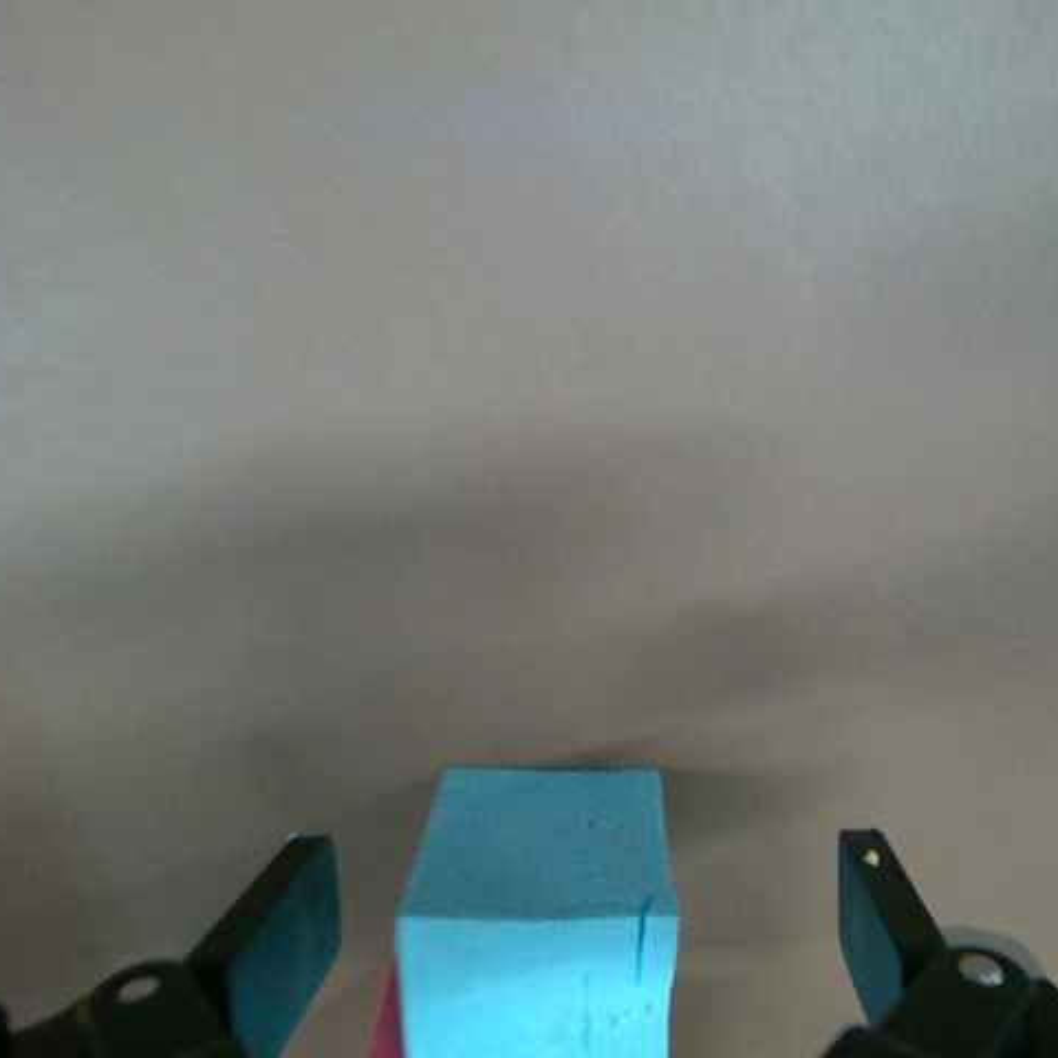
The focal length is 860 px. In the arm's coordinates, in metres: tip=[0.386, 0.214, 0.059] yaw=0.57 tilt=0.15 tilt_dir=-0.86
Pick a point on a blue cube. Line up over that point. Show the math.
Blue cube: pixel (536, 909)
Where the gripper would land: (598, 694)
Gap right in the image ≈ -0.012 m
Gap up in the image ≈ -0.021 m
Image right, in the arm's axes = (cos(yaw), sin(yaw)) = (cos(0.57), sin(0.57)) = (0.842, 0.540)
Image up, in the arm's axes = (-sin(yaw), cos(yaw)) = (-0.540, 0.842)
Move = gap right × image right + gap up × image up = -0.012 × (0.842, 0.540) + (-0.021) × (-0.540, 0.842) = (0.001, -0.024) m
Target = tip + move = (0.386, 0.214) + (0.001, -0.024) = (0.387, 0.190) m
Distance to move = √(0.001² + (-0.024)²) = 0.024 m
Already lined up (within 0.02 m)? 0.024 ≥ 0.02, so no
